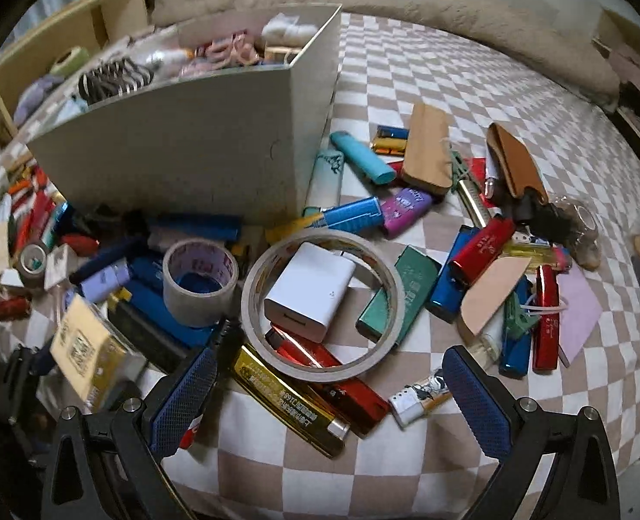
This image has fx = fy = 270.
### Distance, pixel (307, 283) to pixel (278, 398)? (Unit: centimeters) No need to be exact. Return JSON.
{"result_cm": 6}

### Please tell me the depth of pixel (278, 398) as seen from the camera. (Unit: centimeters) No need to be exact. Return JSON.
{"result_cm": 12}

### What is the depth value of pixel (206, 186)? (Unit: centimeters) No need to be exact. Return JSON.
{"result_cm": 16}

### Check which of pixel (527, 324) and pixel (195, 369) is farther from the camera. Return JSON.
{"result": "pixel (527, 324)"}

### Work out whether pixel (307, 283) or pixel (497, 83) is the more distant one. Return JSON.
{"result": "pixel (497, 83)"}

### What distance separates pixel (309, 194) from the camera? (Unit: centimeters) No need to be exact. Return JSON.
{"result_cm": 19}

